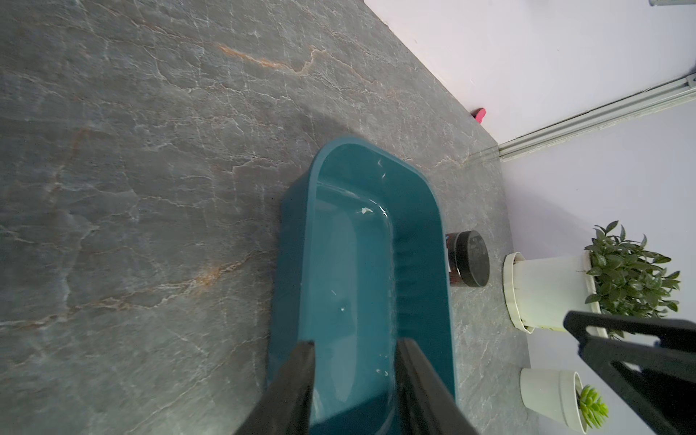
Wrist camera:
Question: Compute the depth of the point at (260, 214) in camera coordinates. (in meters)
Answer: Seen from the camera, the point at (260, 214) lies at a depth of 0.195 meters.

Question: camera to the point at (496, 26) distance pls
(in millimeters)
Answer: In camera coordinates, the point at (496, 26) has a depth of 419 millimeters.

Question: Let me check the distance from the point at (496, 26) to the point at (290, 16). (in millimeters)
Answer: A string stretched from the point at (496, 26) to the point at (290, 16) would measure 370 millimeters.

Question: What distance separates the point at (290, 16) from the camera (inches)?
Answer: The distance from the camera to the point at (290, 16) is 10.0 inches.

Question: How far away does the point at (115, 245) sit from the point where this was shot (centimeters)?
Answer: Relative to the camera, the point at (115, 245) sits at a depth of 13.6 centimeters.

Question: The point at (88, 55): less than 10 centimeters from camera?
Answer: No

